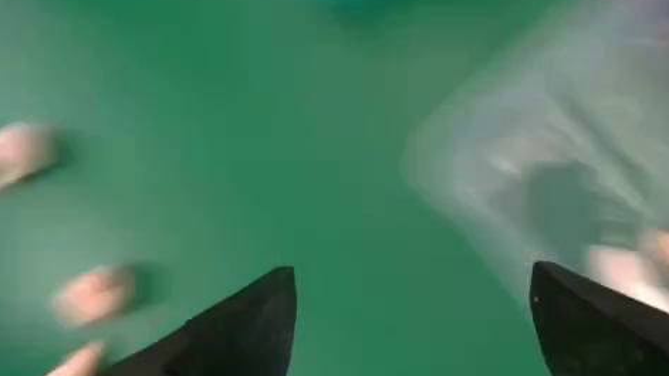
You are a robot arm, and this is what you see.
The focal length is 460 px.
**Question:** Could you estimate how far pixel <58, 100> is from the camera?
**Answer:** 15.7 in.

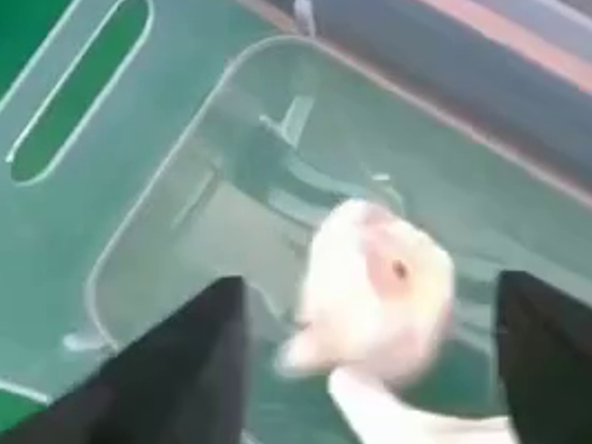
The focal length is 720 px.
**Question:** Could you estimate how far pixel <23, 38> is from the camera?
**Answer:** 10.3 in.

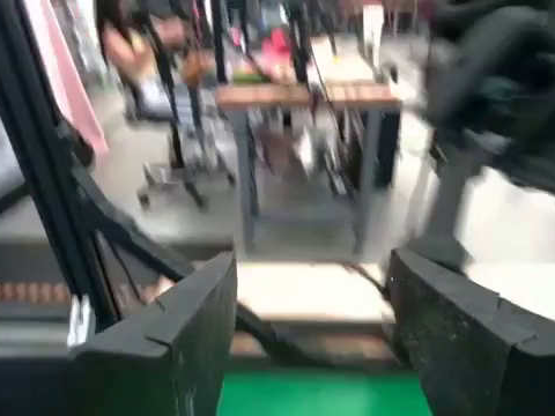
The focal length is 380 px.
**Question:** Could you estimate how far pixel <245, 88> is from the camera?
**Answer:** 64.4 in.

